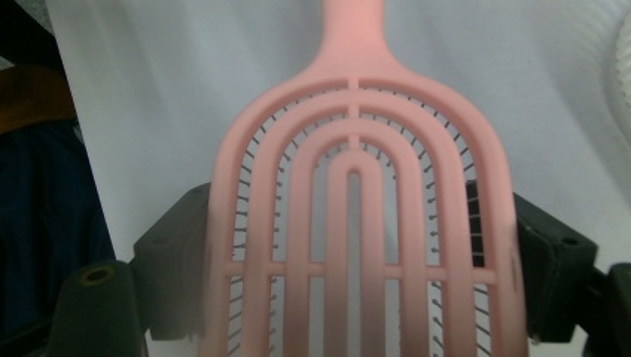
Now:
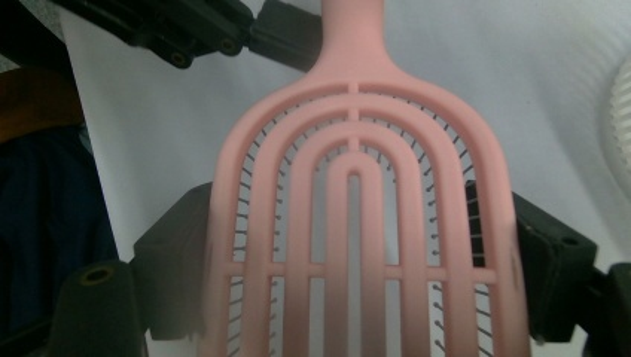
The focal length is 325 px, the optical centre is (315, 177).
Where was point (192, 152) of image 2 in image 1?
[182, 128]
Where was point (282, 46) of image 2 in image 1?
moved
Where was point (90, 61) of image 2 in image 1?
[76, 42]
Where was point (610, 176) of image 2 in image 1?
[620, 133]
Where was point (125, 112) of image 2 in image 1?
[113, 91]
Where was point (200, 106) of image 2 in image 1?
[188, 81]
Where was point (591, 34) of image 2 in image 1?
out of view
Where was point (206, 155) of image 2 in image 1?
[195, 131]
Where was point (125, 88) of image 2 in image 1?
[113, 67]
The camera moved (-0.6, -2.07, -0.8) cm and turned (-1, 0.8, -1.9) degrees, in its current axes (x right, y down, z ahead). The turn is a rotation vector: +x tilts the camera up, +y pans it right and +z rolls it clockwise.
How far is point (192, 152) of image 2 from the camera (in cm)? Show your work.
Same point in image 1: (182, 128)
Lens distortion: small
Without the rotation = (182, 128) rotated by (1, -0.8, 1.9) degrees = (178, 117)
Disparity in y = 117 - 152 = -35 px
Pixels from centre = 117 - 177 = -60 px
Depth = (focal length * move down - pixels from centre * move ahead) / disparity = (325 * (-2.07) - (-60) * (-0.8)) / (-35) = (-672.75 - 48) / (-35) = -720.75 / (-35) = 20.6 cm
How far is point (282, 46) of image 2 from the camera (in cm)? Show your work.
Same point in image 1: it moved, so can't triangulate
Estimated depth ~ 11.7 cm
